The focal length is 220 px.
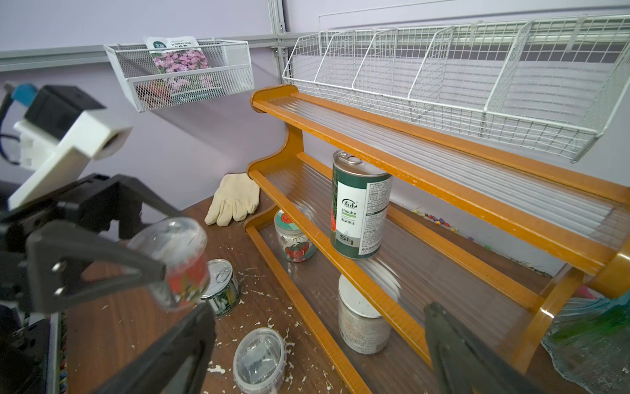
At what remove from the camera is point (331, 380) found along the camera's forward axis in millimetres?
324

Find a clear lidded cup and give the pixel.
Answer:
[170,252]

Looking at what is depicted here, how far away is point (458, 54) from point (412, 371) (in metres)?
0.511

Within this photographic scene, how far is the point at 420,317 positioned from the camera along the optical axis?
0.237m

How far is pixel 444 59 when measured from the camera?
1.420 ft

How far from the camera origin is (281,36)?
707 mm

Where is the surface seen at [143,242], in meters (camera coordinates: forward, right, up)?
(0.205, -0.162, -0.045)

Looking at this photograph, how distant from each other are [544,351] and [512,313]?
0.202 meters

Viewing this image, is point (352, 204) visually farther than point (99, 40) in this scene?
No

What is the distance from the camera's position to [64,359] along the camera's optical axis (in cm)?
36.6

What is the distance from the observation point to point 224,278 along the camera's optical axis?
15.62 inches

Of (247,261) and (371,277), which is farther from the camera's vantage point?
(247,261)

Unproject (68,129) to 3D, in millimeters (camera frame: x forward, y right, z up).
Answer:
(151, -170, 39)

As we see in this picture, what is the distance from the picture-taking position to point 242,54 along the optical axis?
1.803ft

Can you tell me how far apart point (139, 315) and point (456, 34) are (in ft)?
2.465

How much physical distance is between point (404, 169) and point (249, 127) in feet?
2.216

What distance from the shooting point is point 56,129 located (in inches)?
5.81

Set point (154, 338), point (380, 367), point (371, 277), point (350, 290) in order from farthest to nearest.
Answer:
point (154, 338) > point (380, 367) > point (350, 290) > point (371, 277)
